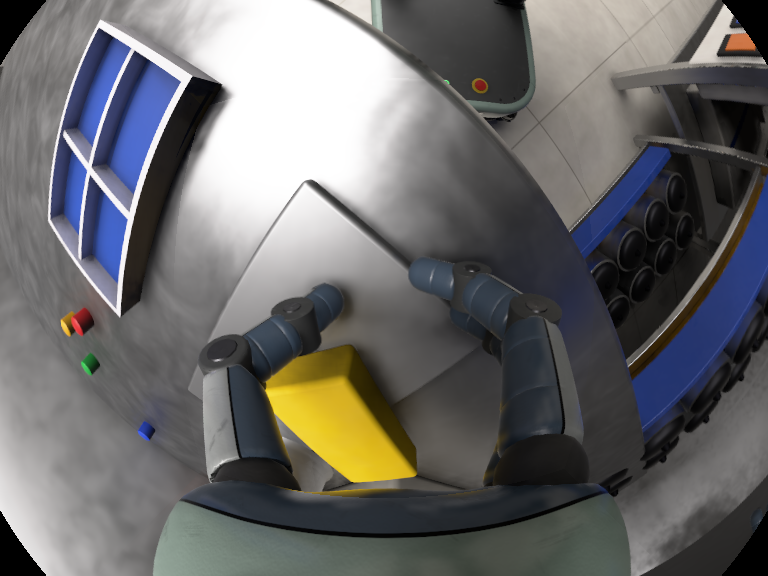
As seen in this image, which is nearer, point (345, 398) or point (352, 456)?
point (345, 398)

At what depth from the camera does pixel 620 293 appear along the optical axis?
2.773ft

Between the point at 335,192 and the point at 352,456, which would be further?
the point at 352,456

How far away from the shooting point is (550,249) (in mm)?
130

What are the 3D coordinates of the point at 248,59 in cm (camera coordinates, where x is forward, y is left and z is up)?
(8.7, 6.8, 11.5)

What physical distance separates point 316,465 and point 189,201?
0.809ft

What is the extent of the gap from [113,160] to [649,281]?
59.25 inches

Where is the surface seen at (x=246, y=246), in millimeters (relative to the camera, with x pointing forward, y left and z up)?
(135, 77, 23)

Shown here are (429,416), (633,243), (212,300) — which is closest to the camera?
(212,300)

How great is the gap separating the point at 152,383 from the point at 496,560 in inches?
13.76

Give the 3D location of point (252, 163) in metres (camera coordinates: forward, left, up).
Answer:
(0.114, 0.067, 0.063)

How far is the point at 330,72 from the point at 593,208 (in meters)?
1.190

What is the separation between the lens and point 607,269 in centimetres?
75.7

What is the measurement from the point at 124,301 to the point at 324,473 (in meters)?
0.241

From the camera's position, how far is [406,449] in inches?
6.74

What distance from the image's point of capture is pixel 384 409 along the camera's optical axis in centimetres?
15.7

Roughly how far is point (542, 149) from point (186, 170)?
115.8cm

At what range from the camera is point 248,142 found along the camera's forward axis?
10.9 centimetres

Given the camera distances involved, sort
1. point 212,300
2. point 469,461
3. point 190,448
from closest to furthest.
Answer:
point 212,300 → point 469,461 → point 190,448

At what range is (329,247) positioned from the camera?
0.400 feet

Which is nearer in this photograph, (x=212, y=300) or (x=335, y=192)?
(x=335, y=192)

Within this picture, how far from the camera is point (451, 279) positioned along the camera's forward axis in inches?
4.04

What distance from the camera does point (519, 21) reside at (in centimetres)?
43.5
